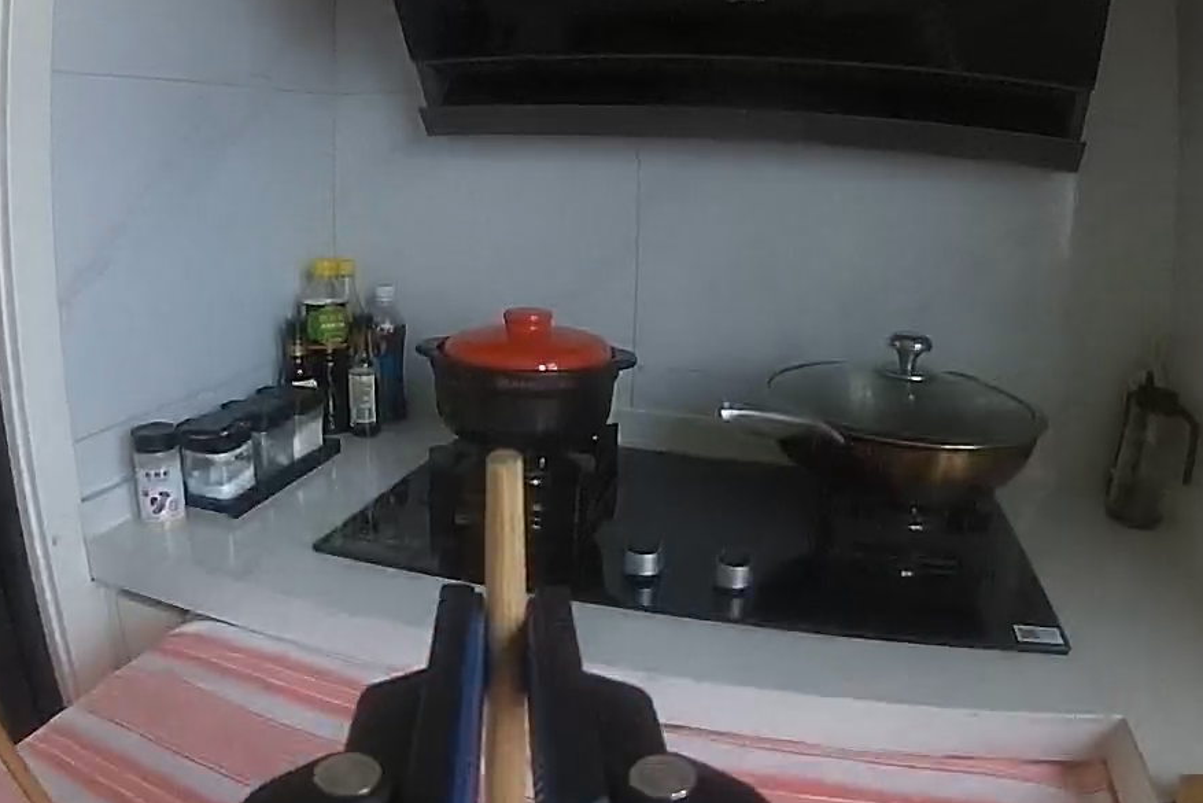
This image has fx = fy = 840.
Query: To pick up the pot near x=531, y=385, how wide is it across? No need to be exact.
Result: 22 centimetres
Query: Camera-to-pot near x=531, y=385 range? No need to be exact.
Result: 89 centimetres
